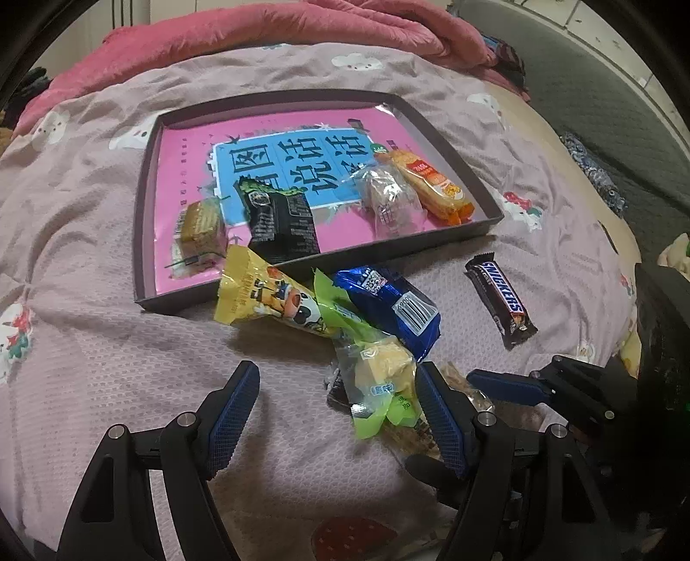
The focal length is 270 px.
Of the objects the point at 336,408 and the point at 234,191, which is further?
the point at 234,191

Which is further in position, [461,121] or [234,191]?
[461,121]

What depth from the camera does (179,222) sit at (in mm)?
150

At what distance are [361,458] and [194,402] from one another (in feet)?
0.339

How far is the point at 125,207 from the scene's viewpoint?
166 mm

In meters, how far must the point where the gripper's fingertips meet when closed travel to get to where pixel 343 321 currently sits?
0.022

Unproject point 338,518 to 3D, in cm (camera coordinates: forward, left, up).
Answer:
(12.0, 0.1, -13.6)

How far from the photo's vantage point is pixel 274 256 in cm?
16.2

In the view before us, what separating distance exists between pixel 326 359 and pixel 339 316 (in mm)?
39

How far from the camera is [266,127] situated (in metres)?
0.239

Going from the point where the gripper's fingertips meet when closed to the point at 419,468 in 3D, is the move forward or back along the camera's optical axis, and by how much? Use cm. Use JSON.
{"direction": "back", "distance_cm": 2.4}

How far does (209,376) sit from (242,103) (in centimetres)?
28.0

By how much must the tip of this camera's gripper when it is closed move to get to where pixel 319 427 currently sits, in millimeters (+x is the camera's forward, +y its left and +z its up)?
(11, 12, -42)

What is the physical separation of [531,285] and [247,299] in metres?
0.251

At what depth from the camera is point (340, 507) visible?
0.403ft

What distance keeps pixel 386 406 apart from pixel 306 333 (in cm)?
7.1

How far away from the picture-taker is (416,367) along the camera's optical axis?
0.372ft

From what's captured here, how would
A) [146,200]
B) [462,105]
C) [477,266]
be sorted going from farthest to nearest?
1. [462,105]
2. [477,266]
3. [146,200]

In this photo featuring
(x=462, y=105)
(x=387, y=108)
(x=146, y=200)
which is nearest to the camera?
(x=146, y=200)

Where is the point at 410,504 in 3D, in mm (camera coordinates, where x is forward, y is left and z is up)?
(131, -47, -137)

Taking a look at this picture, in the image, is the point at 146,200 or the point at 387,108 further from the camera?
the point at 387,108

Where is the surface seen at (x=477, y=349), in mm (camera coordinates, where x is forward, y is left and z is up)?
(181, -104, -41)

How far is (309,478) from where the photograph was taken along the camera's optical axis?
12.7 centimetres

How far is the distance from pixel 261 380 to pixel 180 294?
0.222 feet

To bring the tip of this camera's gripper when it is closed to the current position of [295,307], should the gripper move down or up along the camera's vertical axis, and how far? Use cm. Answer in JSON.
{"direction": "up", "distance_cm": 2.9}

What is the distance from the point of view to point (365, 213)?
0.211m

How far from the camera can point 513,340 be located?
183mm
